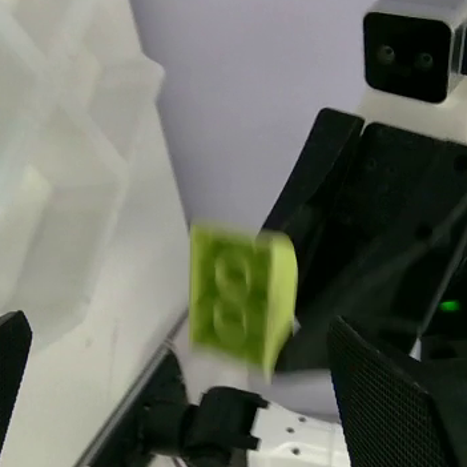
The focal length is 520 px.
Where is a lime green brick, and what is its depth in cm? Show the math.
Position in the image: (244, 276)
Edges: (190, 295), (294, 306)
Apparent size = sqrt((294 - 190)^2 + (306 - 295)^2) = 105 px
Actual size: about 3.5 cm
Depth = focal length * actual size / apparent size = 520 * 3.5 / 105 = 17.3 cm
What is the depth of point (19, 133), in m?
0.358
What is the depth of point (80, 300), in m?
0.416
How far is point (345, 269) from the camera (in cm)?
19.6
